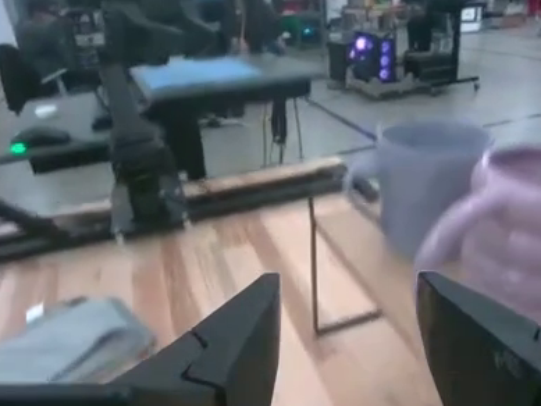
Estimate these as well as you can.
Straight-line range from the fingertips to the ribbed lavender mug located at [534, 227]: seventeen centimetres.
